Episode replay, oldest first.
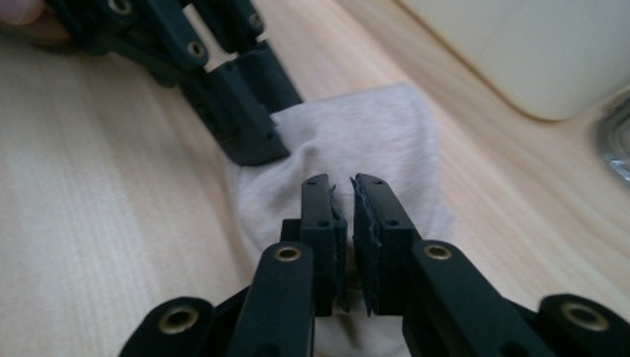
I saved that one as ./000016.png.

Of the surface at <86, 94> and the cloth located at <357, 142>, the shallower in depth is the cloth located at <357, 142>.
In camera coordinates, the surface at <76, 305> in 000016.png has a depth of 4.2 inches.
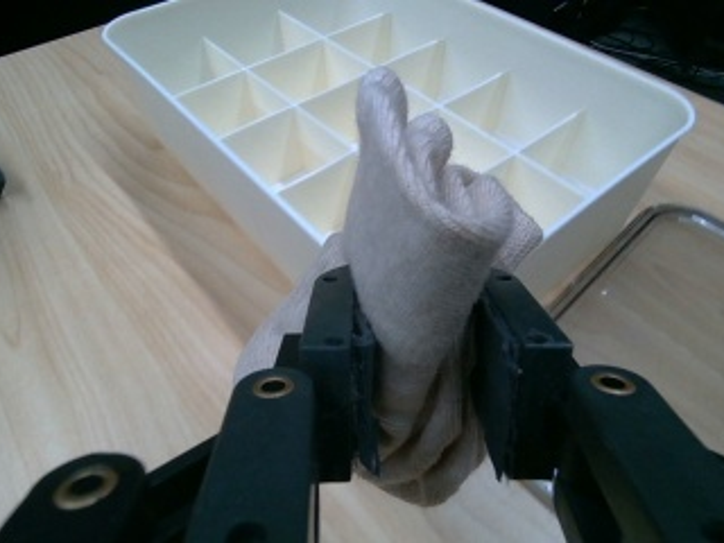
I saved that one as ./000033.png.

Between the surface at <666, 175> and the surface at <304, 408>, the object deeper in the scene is the surface at <666, 175>.
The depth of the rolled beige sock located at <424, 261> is 2.9 inches.
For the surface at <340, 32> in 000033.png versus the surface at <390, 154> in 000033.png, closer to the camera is the surface at <390, 154> in 000033.png.
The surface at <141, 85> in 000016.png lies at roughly 6.2 inches from the camera.
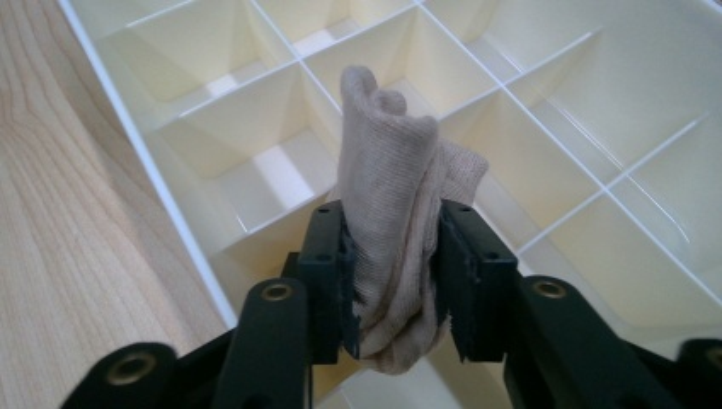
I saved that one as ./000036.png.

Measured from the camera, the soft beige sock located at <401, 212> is 3.3 inches away.
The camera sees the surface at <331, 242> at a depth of 3.1 inches.
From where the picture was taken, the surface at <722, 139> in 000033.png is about 13.6 inches away.
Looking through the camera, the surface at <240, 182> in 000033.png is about 9.0 inches away.
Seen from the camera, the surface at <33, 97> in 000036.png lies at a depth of 8.0 inches.
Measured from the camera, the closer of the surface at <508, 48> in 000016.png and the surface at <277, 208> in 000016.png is the surface at <277, 208> in 000016.png.
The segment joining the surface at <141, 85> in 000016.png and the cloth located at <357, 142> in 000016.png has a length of 4.6 inches.
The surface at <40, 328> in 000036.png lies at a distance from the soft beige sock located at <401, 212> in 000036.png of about 6.8 inches.
